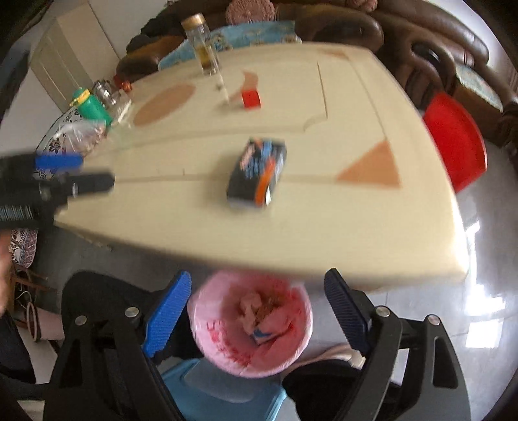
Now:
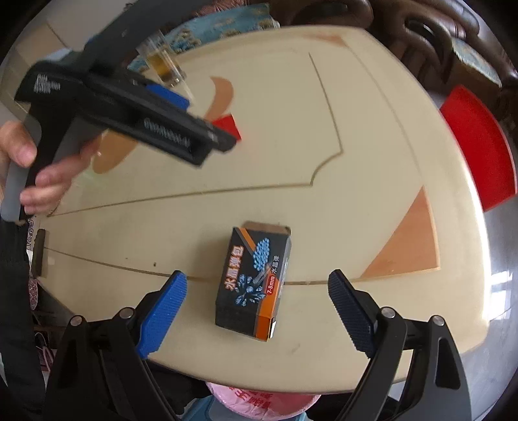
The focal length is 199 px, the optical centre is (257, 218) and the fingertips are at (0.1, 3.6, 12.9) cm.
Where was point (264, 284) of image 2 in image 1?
[266, 166]
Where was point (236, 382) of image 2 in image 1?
[233, 257]
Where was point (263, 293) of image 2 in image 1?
[265, 171]
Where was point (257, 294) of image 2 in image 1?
[260, 172]
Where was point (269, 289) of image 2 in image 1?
[269, 169]
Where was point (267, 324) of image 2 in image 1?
[264, 188]
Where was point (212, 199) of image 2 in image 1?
[233, 135]
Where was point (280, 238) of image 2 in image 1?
[279, 146]
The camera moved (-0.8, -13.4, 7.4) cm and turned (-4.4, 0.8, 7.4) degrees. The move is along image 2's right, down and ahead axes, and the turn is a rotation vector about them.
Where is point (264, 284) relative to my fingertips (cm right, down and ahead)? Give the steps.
Match in image 1: (266, 166)
Lens distortion: small
Without the rotation = (266, 166) rotated by (4.4, -0.8, -7.4) degrees = (255, 149)
Parallax in y = 149 - 284 = -135 px
Pixels from centre = 149 - 218 = -69 px
Depth = (focal length × move down - pixels from centre × move ahead) / parallax = (199 × (-13.4) - (-69) × 7.4) / (-135) = (-2666.6 - (-510.6)) / (-135) = -2156 / (-135) = 16.0 cm
Right of the camera ≈ 0.6 cm
Down from the camera ≈ 5.5 cm
From the fingertips = (right, down, depth) - fingertips = (0.6, 5.5, 16.0) - (0.1, 3.6, 12.9) = (0.5, 1.9, 3.1) cm
Would closing now pinch that exact spot? no
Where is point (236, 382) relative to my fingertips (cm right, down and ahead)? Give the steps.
Match in image 1: (233, 257)
Lens distortion: too large to triangulate
Estimated depth ≈ 15.1 cm
Right of the camera ≈ -2.1 cm
Down from the camera ≈ 16.7 cm
From the fingertips = (right, down, depth) - fingertips = (-2.1, 16.7, 15.1) - (0.1, 3.6, 12.9) = (-2.2, 13.1, 2.2) cm
Would closing now pinch that exact spot? no
